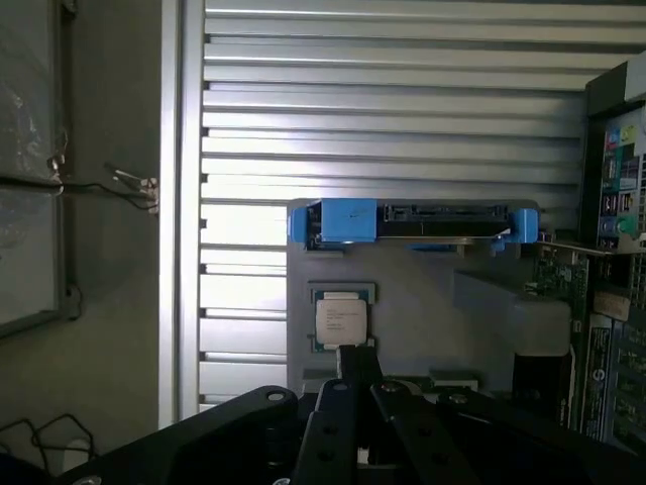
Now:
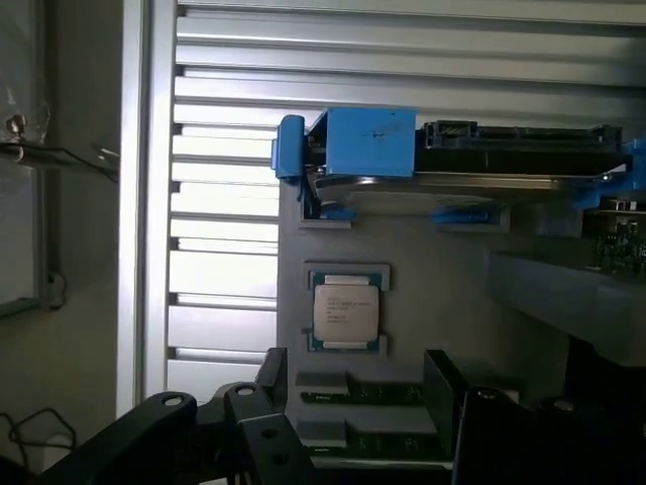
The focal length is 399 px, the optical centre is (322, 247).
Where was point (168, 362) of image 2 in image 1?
[199, 363]
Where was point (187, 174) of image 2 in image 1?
[212, 212]
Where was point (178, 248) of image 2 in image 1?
[206, 272]
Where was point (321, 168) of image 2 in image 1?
[318, 235]
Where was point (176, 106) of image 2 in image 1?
[203, 160]
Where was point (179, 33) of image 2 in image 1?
[205, 103]
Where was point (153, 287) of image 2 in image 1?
[187, 304]
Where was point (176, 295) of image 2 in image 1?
[205, 310]
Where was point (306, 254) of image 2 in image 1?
[308, 276]
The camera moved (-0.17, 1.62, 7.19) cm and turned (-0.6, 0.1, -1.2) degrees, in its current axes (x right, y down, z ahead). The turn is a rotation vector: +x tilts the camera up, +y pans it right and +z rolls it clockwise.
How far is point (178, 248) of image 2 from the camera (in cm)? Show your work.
Match in image 1: (206, 272)
Lens distortion: small
Corrected for the turn = (206, 272) rotated by (0.6, -0.1, 1.2) degrees = (205, 265)
Shift in x = 205 − 178 = 27 px
Pixels from centre = 205 − 322 = -117 px
Depth = (focal length × move right − pixels from centre × move ahead) / shift = (399 × (-0.17) − (-117) × 7.19) / 27 = (-67.83 − (-841.23)) / 27 = 773.4 / 27 = 28.6 cm
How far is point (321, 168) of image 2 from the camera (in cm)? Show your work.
Match in image 1: (318, 235)
Lens distortion: small
Corrected for the turn = (318, 235) rotated by (0.6, -0.1, 1.2) degrees = (318, 231)
Shift in y = 231 − 168 = 63 px
Pixels from centre = 231 − 247 = -16 px
Depth = (focal length × move down − pixels from centre × move ahead) / shift = (399 × 1.62 − (-16) × 7.19) / 63 = (646.38 − (-115.04)) / 63 = 761.42 / 63 = 12.1 cm
